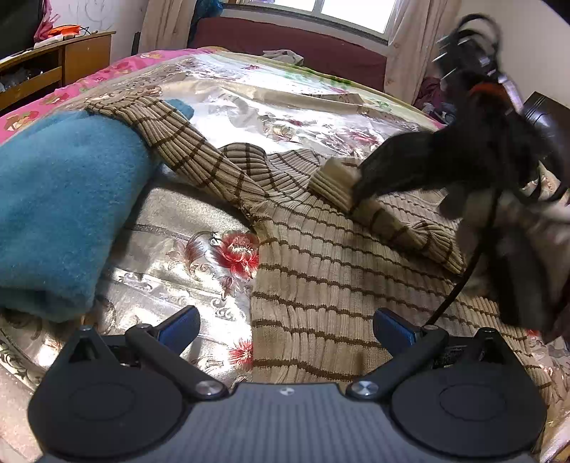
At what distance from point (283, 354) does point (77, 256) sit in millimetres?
145

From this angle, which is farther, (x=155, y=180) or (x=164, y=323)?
(x=155, y=180)

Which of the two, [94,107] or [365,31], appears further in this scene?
[365,31]

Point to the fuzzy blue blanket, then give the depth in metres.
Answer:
(60,199), 0.128 metres

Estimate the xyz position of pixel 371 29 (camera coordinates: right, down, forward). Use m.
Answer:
(0.731, -1.857, 1.588)

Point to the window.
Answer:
(352, 14)

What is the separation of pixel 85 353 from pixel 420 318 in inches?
9.51

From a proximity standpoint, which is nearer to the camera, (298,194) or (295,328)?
(295,328)

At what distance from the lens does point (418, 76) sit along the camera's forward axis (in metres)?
1.554

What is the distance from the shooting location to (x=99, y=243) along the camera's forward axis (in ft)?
0.485

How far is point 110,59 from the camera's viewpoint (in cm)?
136.2

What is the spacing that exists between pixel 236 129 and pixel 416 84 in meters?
1.968

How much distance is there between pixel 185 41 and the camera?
5.184 ft

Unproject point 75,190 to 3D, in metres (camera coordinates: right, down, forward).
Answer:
(-0.145, -0.040, 0.137)

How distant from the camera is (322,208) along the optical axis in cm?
28.8

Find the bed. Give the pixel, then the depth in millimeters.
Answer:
[200,249], 211 millimeters

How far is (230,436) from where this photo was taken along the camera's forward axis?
4.4 centimetres

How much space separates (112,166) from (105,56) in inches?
56.10

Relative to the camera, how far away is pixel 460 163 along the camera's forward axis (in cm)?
13.4

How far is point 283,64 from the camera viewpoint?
1.049 meters
